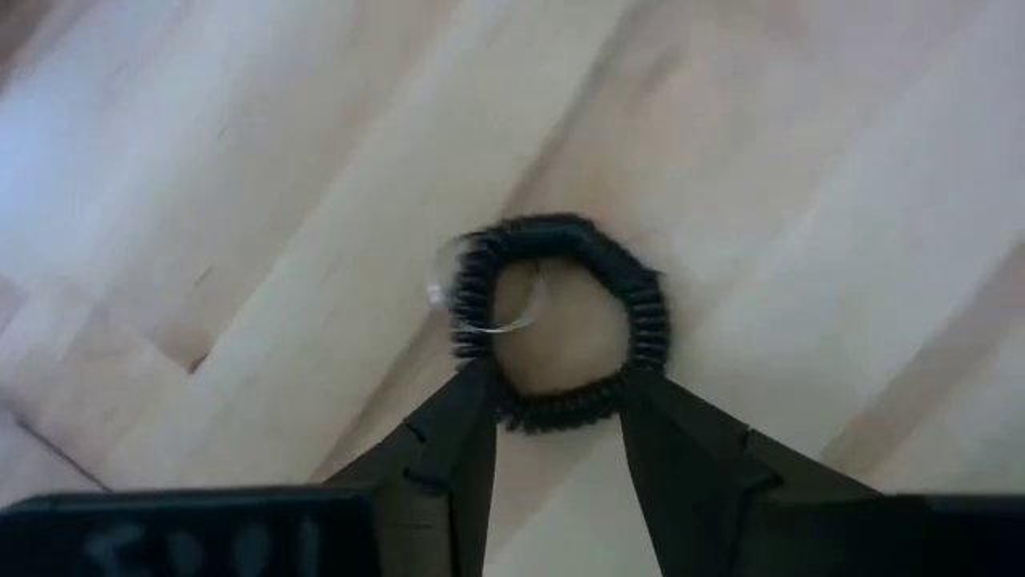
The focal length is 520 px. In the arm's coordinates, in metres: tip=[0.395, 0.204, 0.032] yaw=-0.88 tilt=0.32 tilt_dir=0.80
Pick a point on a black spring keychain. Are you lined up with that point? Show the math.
Black spring keychain: at (556, 340)
Where the gripper would land: (559, 361)
Offset right in the image ≈ -0.001 m
Offset up in the image ≈ 0.005 m
Image right, in the arm's axes = (cos(yaw), sin(yaw)) = (cos(-0.88), sin(-0.88)) = (0.637, -0.771)
Image up, in the arm's axes = (-sin(yaw), cos(yaw)) = (0.771, 0.637)
Move = offset right × image right + offset up × image up = -0.001 × (0.637, -0.771) + 0.005 × (0.771, 0.637) = (0.003, 0.004) m
Target = tip + move = (0.395, 0.204) + (0.003, 0.004) = (0.398, 0.208) m
Length of the move = √(0.003² + 0.004²) = 0.005 m
Lined up (within 0.02 m)? 0.005 < 0.02, so yes
